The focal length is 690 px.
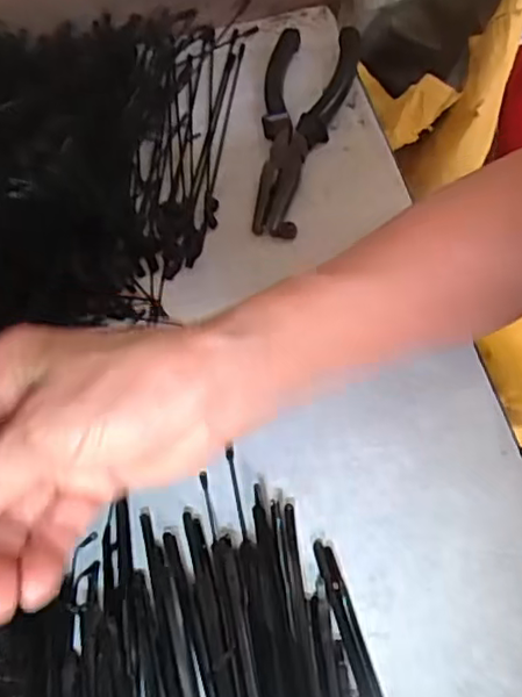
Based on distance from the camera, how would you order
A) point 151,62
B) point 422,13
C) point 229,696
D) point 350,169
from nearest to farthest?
point 229,696
point 350,169
point 151,62
point 422,13

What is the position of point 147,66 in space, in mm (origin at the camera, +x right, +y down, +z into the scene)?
(-79, -199, 488)

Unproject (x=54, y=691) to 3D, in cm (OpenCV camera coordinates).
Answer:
(-7.8, 13.2, 29.0)

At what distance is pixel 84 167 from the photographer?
411mm

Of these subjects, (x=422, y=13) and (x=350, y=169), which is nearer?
(x=350, y=169)

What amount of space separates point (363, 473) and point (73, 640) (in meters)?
0.136

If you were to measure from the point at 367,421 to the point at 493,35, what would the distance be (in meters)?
0.436

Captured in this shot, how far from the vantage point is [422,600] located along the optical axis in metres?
0.285

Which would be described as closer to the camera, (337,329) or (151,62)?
(337,329)

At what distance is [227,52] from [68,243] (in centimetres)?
20.6

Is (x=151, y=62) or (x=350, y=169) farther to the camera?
(x=151, y=62)

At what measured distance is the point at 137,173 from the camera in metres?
0.446

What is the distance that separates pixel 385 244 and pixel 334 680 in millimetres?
169

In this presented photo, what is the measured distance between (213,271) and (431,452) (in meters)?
0.162

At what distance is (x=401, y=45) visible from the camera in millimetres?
736

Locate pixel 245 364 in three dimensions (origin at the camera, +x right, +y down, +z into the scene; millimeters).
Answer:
(-4, 5, 241)

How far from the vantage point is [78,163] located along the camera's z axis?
410 millimetres

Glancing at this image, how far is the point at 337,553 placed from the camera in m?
0.299

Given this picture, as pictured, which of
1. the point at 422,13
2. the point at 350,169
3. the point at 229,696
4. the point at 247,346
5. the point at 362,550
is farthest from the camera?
the point at 422,13

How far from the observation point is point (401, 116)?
608 mm

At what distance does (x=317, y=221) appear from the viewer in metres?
0.399

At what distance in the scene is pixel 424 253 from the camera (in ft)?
0.889
